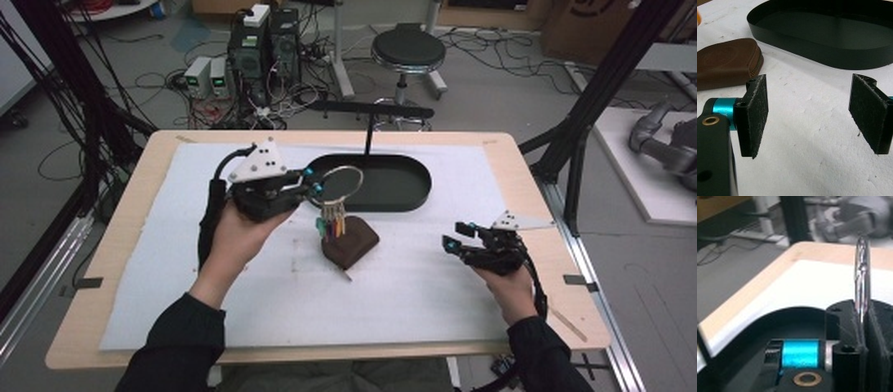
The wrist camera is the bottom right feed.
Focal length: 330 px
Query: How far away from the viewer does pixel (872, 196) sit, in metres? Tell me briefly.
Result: Around 2.03 meters.
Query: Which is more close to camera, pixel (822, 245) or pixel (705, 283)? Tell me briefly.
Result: Pixel (822, 245), it seems.
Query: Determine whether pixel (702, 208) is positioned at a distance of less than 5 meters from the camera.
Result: yes
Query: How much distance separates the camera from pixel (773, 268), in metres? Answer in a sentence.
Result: Pixel (773, 268) sits about 0.70 meters away.
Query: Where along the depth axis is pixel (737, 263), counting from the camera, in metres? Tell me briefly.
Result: About 2.20 meters from the camera.
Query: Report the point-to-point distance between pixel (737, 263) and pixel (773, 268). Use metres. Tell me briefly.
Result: approx 1.54 meters
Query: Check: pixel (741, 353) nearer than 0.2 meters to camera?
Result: no
